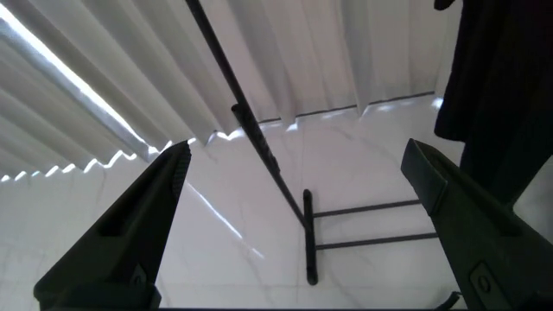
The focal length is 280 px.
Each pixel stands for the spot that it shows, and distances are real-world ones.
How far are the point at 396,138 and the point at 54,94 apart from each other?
175.7 cm

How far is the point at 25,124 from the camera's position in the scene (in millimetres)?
1646

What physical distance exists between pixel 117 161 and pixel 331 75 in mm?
1470

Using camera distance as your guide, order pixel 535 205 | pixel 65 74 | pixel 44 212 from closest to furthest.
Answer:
1. pixel 535 205
2. pixel 65 74
3. pixel 44 212

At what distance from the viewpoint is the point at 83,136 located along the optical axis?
1.75 meters

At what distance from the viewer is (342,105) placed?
1.53m

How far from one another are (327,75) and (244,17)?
488 mm

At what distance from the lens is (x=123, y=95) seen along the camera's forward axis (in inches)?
57.96

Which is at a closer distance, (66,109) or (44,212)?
(66,109)

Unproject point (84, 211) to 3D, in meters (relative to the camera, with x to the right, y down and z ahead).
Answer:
(-1.161, 0.339, 1.698)

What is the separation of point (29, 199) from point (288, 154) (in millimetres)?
1859

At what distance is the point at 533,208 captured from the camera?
3.179 feet

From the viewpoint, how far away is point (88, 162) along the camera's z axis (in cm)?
194.0

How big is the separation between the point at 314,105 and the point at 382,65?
1.304ft

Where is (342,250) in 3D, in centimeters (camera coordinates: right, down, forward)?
(26.8, 37.0, 109.8)

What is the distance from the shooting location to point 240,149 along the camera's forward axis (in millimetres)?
1590

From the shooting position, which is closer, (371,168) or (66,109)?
(371,168)

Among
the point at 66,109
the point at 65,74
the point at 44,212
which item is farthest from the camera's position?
the point at 44,212

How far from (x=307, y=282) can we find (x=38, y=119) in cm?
175.6

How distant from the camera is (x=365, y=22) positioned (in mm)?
1161

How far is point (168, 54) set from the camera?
127.7cm

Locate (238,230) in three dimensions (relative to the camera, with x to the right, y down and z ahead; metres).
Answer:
(-0.168, 0.344, 1.300)

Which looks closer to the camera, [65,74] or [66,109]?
[65,74]
